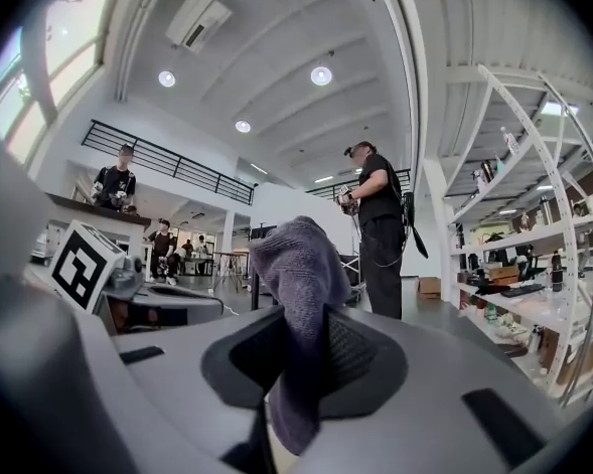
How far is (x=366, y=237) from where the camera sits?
1031 millimetres

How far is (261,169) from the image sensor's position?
22.947ft

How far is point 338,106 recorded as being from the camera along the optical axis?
13.164 feet

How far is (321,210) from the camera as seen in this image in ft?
13.220

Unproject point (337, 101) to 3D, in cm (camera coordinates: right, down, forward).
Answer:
(131.9, -448.0, 383.5)

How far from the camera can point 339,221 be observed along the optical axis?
3.708 metres

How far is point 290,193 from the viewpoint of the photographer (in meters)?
4.814

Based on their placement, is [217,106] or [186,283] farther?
[217,106]

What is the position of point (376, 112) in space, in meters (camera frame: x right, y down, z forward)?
(2.755, -4.371, 3.954)

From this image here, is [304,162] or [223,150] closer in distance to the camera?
[223,150]

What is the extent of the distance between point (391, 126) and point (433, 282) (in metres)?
5.688

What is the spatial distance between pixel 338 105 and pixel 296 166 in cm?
370.6

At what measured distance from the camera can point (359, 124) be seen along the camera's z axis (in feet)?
15.094

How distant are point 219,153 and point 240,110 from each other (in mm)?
1832

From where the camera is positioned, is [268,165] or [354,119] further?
[268,165]

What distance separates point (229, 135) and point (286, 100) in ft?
8.980

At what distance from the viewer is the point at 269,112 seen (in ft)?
14.311
